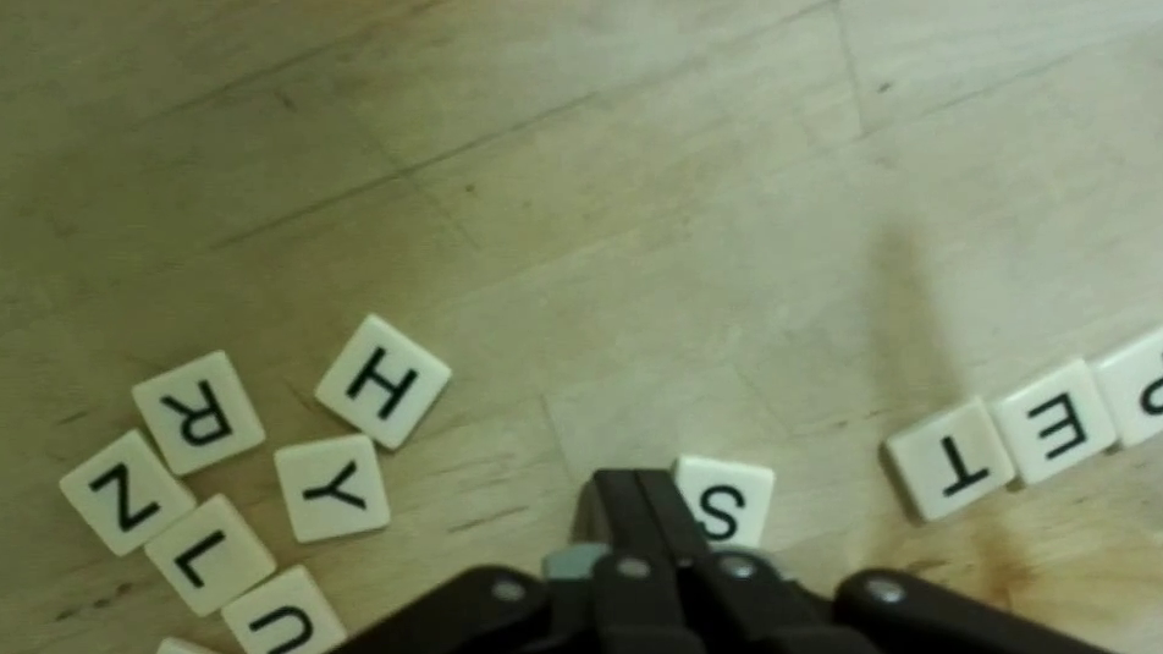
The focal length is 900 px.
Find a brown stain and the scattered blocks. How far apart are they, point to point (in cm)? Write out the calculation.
Brown stain: at (1082, 576), depth ~ 18.0 cm
Scattered blocks: at (334, 489), depth ~ 16.8 cm
Difference across the image ~ 15.0 cm
Depth difference = 18.0 - 16.8 = 1.2 cm
Total distance = sqrt(difference across the image**2 + depth difference**2) = sqrt(15.0**2 + 1.2**2) = 15.0 cm
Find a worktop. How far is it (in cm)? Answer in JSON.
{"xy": [533, 169], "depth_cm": 15.8}
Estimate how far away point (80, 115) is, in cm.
15.4
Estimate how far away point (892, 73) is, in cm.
15.4
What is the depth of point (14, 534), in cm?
17.5
